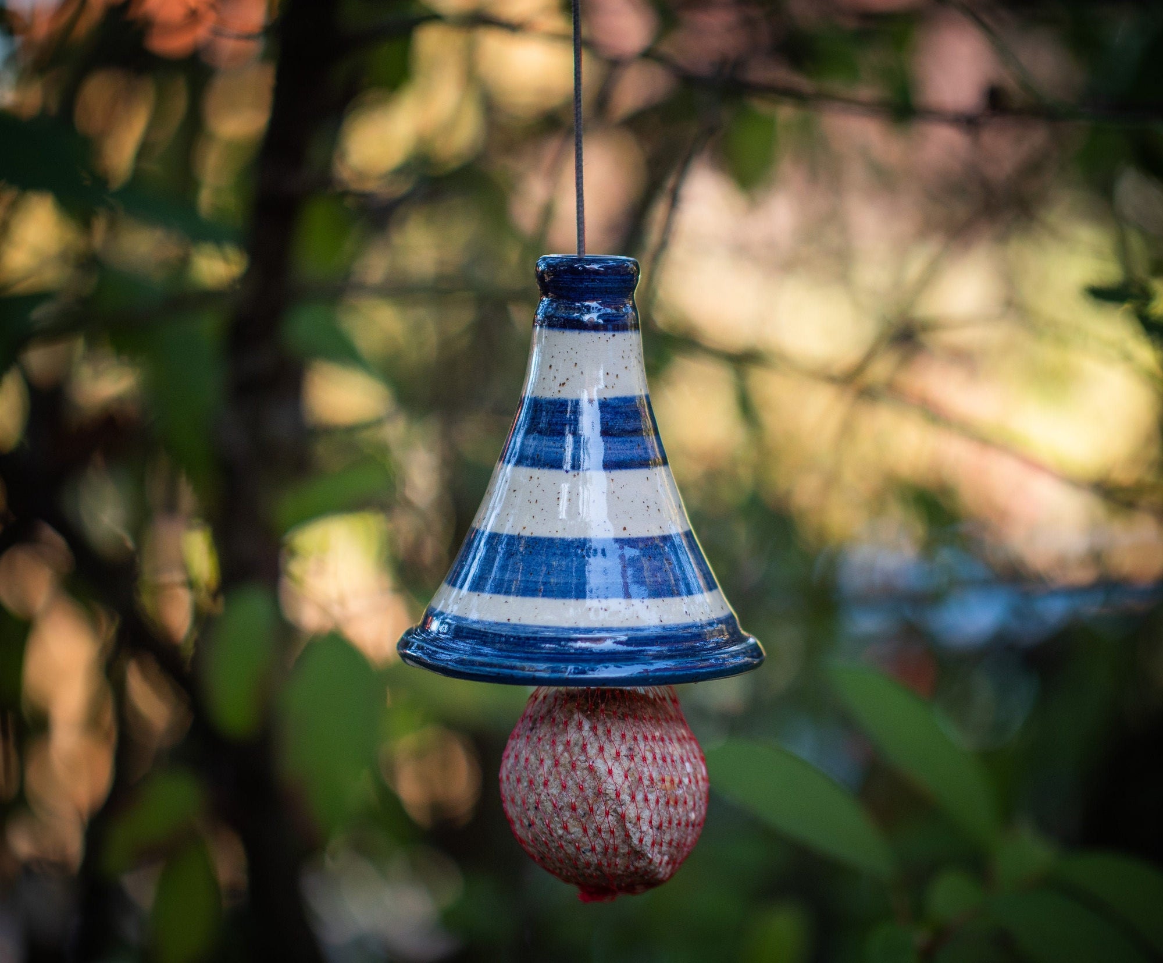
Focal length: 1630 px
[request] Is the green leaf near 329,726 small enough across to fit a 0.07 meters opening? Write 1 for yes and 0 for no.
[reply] 1
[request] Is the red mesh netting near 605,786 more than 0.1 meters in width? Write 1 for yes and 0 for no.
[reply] 0
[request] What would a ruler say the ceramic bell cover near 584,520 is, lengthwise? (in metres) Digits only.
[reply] 0.126
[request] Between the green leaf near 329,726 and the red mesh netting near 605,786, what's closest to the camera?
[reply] red mesh netting
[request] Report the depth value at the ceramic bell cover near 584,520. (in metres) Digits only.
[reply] 0.479
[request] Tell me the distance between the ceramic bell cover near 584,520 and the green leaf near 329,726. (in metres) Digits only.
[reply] 0.175
